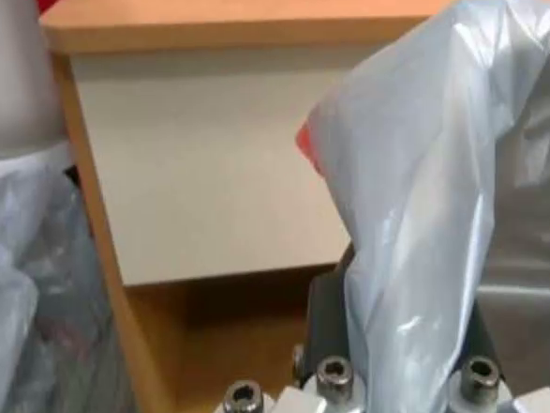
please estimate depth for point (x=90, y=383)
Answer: 27.9 inches
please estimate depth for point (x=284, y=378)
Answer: 23.5 inches
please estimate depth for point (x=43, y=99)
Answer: 37.6 inches
